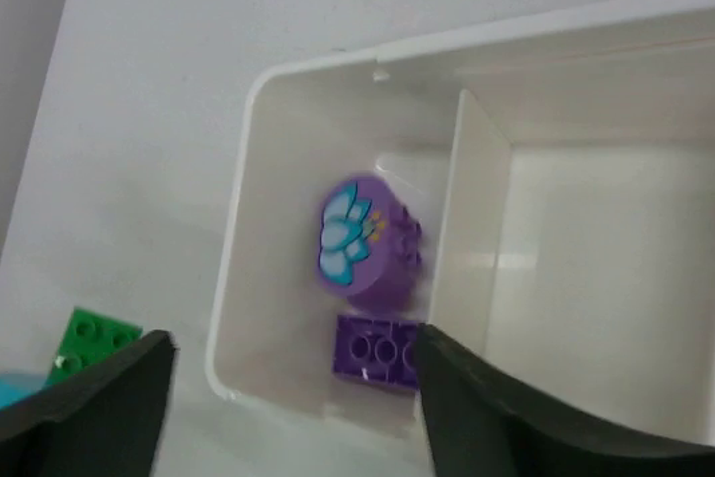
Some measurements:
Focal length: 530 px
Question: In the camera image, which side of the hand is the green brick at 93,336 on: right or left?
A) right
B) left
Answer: B

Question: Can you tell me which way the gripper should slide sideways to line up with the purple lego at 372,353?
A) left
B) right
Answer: B

